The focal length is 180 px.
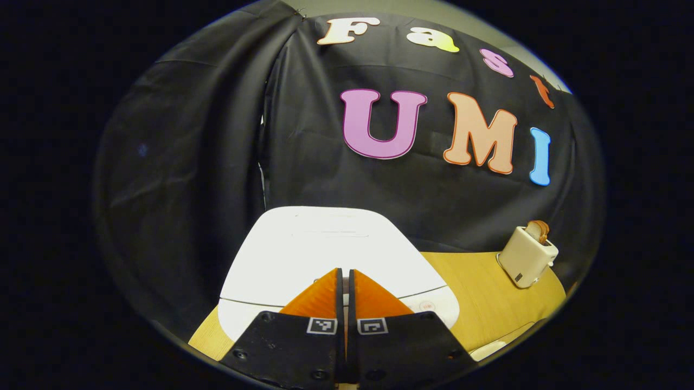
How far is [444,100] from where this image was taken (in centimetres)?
42.0

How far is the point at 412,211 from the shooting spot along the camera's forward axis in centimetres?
59.9

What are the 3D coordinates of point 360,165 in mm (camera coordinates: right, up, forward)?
(49, 129, 584)

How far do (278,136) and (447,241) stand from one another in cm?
79.3

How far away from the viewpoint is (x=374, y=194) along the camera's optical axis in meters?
0.61

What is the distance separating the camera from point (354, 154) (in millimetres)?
575

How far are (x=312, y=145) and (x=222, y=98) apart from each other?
37.0 centimetres

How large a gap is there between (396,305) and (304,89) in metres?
0.72

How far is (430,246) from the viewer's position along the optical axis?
631 millimetres

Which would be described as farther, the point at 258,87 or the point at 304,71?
the point at 304,71

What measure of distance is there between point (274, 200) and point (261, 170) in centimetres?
13.6

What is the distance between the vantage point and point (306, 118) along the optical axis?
547mm

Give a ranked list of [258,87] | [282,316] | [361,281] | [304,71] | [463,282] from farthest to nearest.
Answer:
[304,71] → [258,87] → [463,282] → [361,281] → [282,316]

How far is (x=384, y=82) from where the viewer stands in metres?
0.46

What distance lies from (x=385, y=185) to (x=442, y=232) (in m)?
0.32

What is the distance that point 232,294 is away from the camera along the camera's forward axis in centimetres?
10.8

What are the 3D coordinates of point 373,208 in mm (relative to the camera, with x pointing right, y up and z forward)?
(98, -41, 631)

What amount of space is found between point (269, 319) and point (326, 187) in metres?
0.58

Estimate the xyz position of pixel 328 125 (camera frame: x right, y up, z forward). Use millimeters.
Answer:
(-62, 292, 558)

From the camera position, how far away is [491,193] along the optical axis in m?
0.48

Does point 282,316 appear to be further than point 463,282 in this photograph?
No

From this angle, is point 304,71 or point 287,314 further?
point 304,71

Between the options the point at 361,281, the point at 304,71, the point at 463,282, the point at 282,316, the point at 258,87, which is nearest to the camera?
the point at 282,316
